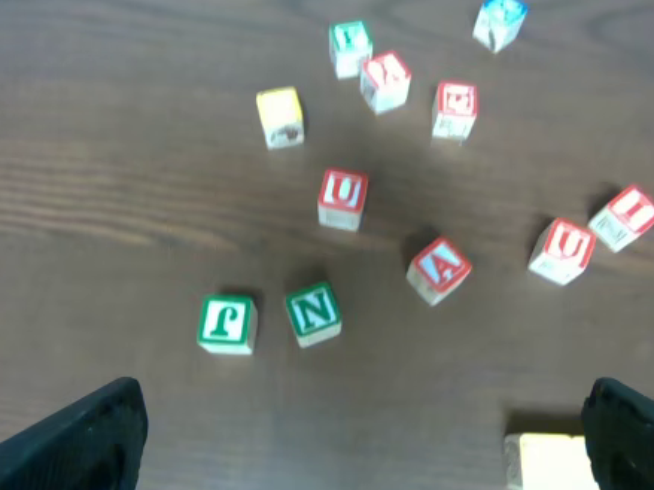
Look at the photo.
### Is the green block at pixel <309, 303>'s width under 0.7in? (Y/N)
N

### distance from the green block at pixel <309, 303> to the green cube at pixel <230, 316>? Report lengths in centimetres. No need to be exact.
5

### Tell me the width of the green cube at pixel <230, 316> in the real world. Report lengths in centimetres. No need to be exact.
3

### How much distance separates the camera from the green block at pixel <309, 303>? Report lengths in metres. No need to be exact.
0.30

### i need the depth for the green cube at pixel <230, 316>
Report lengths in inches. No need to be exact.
12

